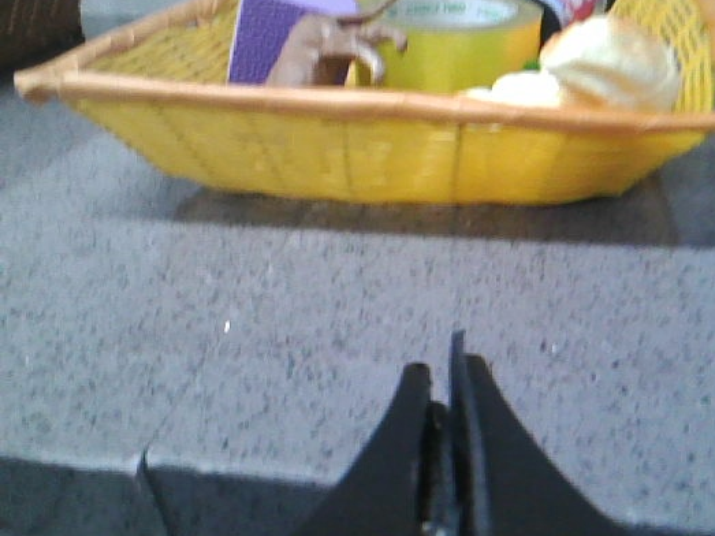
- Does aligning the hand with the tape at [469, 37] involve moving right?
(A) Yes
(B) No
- A
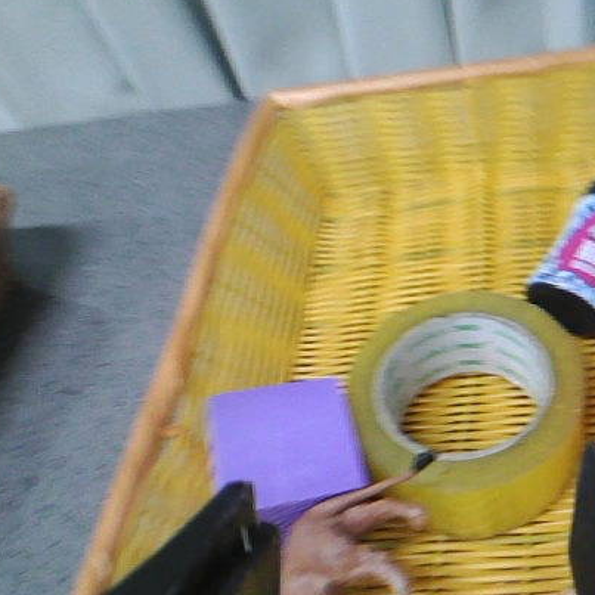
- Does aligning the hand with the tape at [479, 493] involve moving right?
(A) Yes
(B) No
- A
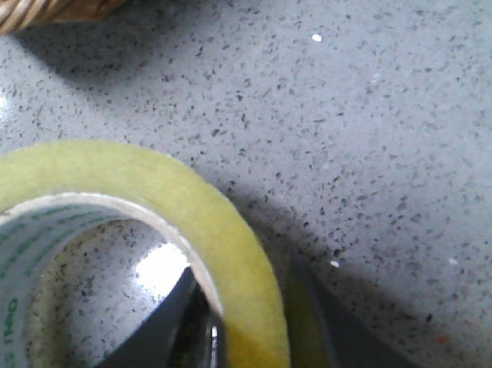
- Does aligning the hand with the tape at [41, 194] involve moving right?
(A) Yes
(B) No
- B
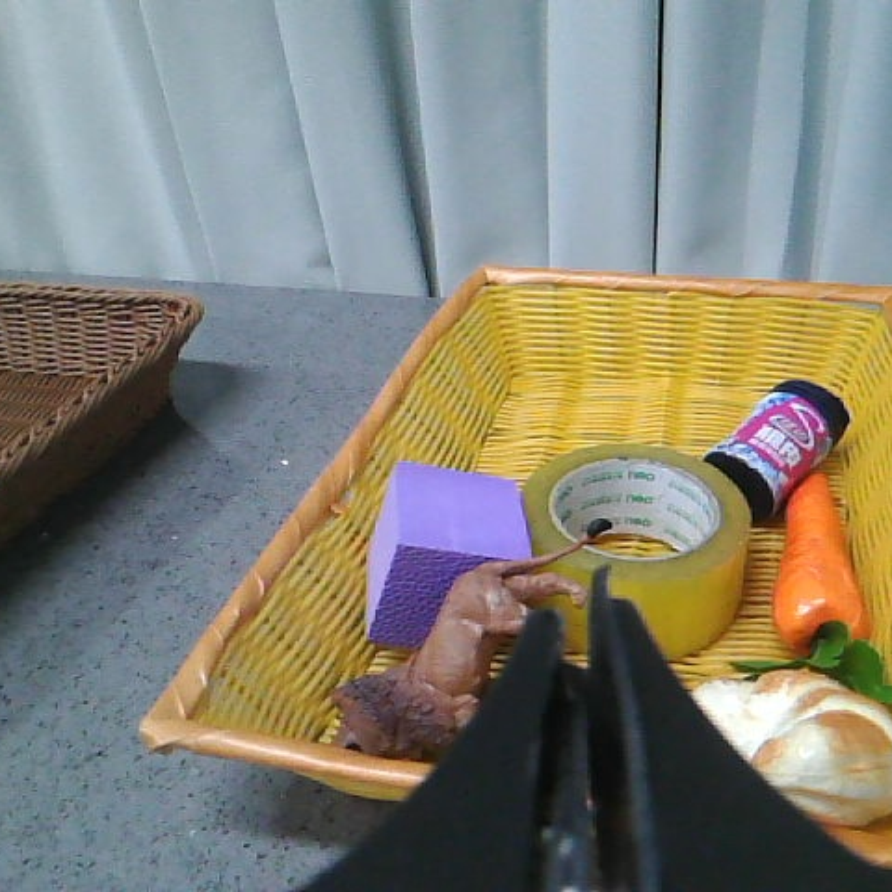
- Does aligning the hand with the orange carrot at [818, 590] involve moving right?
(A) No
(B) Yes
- B
